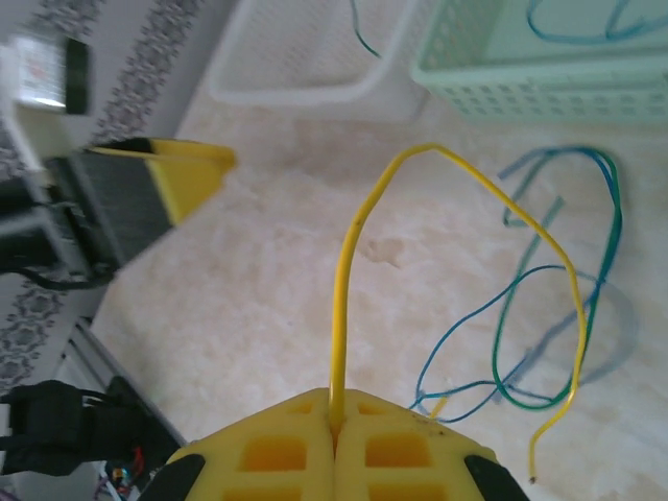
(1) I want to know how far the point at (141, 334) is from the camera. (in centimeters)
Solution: 59.3
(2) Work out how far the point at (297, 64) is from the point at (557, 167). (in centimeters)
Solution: 34.9
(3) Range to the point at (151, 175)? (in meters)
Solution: 0.195
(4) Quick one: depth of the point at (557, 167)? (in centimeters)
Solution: 30.9
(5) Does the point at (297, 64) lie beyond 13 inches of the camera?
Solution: yes
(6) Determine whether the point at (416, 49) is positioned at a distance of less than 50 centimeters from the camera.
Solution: yes
